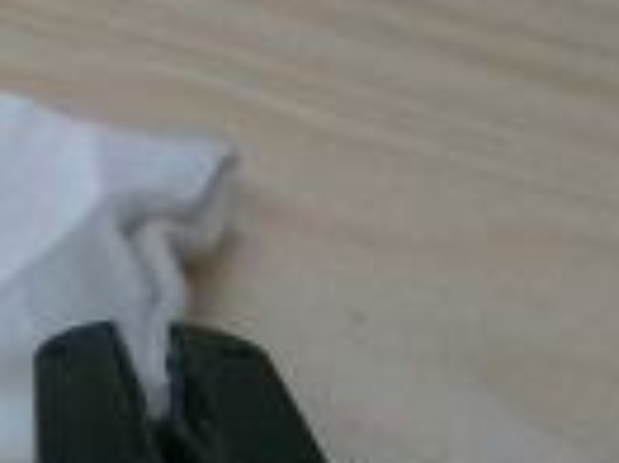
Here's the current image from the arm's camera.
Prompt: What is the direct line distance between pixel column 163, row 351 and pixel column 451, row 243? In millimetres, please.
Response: 55 millimetres.

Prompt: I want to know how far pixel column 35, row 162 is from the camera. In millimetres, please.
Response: 145 millimetres.

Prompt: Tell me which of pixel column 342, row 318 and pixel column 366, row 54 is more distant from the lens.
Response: Pixel column 366, row 54.

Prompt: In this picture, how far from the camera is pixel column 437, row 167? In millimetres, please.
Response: 159 millimetres.

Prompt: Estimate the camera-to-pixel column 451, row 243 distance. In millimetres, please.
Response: 151 millimetres.

